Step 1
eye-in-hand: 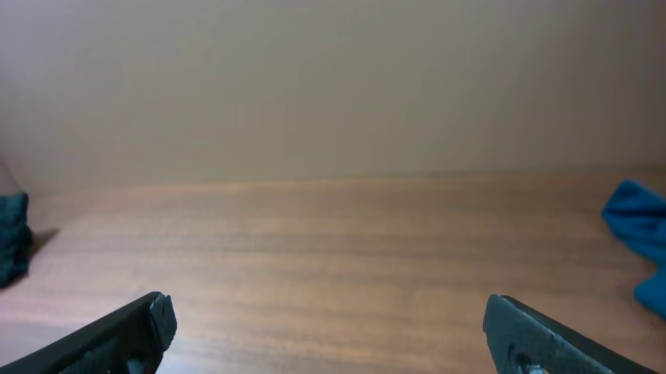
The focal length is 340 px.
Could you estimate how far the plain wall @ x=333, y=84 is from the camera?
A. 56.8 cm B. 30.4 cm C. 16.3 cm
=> A.
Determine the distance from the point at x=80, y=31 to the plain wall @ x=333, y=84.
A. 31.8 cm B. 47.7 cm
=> B.
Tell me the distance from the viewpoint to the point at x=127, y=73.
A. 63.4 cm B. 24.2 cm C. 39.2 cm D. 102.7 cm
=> A.
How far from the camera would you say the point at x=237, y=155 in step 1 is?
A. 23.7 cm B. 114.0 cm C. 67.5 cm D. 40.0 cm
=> C.
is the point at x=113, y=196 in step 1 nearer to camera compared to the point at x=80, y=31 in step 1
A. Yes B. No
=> B.
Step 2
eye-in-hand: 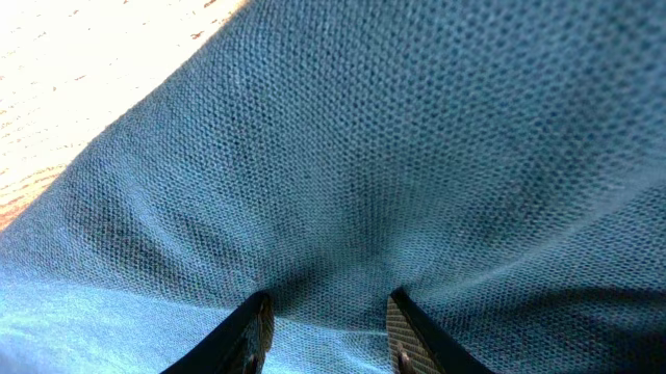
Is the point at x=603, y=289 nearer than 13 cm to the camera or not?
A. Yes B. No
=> A.
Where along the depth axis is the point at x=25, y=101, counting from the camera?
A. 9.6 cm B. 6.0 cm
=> A.
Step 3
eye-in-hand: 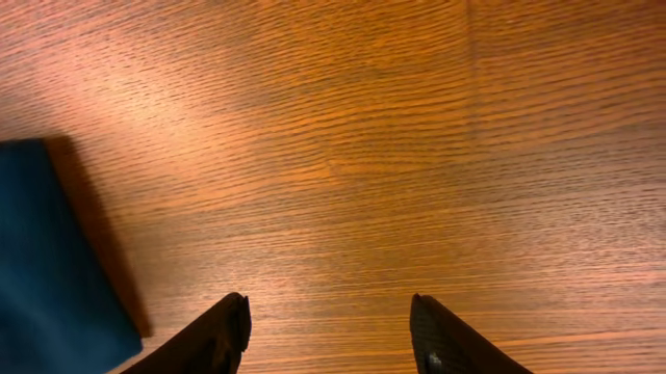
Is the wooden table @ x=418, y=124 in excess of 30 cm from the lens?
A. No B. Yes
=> A.
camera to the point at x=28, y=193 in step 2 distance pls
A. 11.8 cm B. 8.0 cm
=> A.
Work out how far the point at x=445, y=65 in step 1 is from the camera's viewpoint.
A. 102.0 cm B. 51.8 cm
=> B.
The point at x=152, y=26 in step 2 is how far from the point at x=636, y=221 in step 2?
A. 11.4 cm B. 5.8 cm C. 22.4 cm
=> A.
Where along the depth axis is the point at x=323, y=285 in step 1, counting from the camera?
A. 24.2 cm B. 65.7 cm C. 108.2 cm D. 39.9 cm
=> D.
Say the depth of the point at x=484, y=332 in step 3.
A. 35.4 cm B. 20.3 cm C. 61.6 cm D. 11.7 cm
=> B.
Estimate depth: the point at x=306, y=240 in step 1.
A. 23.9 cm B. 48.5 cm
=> B.
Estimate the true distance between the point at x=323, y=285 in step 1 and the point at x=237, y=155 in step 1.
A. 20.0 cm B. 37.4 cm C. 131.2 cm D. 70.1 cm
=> B.
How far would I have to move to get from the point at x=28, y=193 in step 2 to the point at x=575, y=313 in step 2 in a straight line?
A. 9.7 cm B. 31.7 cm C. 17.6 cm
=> C.
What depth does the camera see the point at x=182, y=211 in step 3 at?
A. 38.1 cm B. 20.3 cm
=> B.
